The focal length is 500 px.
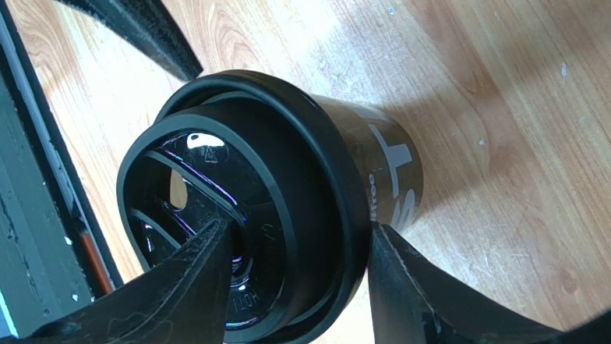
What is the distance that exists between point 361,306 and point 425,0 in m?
0.145

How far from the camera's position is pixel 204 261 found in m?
0.110

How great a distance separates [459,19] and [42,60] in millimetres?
300

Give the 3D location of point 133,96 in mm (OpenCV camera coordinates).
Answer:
(-109, -48, 317)

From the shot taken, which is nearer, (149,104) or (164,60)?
(164,60)

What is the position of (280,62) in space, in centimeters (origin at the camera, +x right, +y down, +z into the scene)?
(-1.3, -5.5, 25.5)

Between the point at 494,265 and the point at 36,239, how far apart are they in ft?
1.136

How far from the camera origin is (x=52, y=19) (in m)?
0.351

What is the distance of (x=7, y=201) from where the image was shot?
0.408m

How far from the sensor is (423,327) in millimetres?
76

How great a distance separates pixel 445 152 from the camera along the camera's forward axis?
21.7 cm

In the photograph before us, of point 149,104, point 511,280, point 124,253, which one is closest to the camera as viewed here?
point 511,280

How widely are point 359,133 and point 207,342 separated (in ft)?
0.275

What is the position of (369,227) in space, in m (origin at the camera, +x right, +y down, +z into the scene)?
(0.017, 0.015, 0.139)

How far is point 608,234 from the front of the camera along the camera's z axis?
7.41 inches

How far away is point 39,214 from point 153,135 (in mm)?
296

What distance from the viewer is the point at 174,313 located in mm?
84

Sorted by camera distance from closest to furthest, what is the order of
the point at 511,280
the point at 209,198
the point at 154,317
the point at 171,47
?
the point at 154,317 < the point at 171,47 < the point at 209,198 < the point at 511,280

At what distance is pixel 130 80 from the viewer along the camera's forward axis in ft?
1.036

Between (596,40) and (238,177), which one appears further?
(596,40)

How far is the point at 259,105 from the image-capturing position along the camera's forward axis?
0.468 feet

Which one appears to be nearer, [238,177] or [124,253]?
[238,177]

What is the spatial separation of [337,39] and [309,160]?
4.64 inches
